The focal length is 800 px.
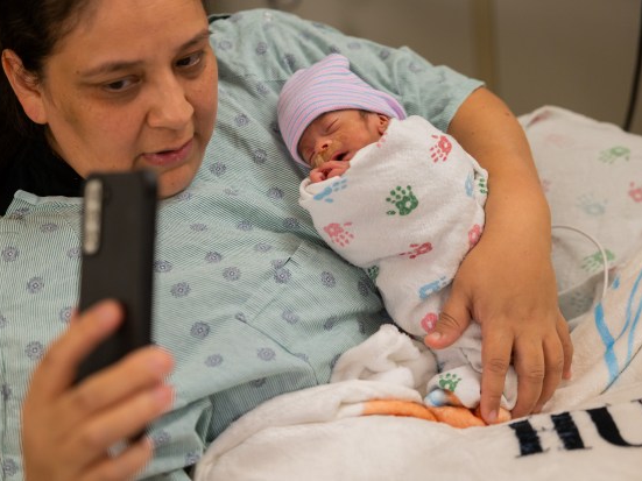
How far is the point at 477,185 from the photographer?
107 cm

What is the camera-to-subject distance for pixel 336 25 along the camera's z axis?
2.00 meters

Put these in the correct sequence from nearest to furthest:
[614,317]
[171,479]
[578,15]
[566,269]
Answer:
1. [171,479]
2. [614,317]
3. [566,269]
4. [578,15]

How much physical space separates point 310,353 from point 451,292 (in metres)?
0.19

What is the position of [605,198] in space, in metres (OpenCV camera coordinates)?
(0.45, -0.07, 1.26)

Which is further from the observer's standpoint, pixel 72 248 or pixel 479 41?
pixel 479 41

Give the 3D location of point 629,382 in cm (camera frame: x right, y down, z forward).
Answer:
(37, 17, 96)

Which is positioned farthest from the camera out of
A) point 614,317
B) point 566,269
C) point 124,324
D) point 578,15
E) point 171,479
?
point 578,15

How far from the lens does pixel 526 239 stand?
1037mm

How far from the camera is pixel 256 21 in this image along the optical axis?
1.29 meters

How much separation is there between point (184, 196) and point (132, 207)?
1.68 feet

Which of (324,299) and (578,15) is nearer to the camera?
(324,299)

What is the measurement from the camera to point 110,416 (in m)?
0.52

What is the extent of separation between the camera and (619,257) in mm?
1188

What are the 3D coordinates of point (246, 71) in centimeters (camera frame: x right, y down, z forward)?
(-11, -25, 120)

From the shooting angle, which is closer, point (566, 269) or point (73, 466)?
point (73, 466)

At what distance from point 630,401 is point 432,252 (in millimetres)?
283

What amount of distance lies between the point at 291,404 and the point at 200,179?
1.12ft

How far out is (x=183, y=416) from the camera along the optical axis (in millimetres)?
869

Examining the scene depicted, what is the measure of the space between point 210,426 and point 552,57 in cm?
146

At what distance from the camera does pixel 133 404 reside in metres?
0.51

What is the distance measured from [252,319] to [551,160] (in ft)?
2.15

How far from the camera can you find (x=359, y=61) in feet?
4.02
